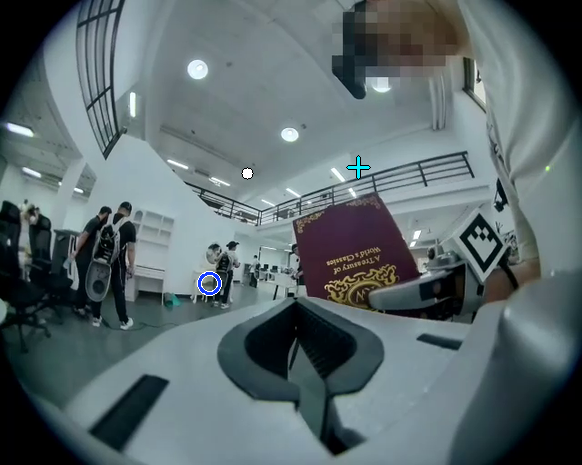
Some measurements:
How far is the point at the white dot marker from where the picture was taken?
6.99 m
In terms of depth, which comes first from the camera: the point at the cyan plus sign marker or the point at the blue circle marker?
The point at the blue circle marker
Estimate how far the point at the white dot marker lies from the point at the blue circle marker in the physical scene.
6.04 m
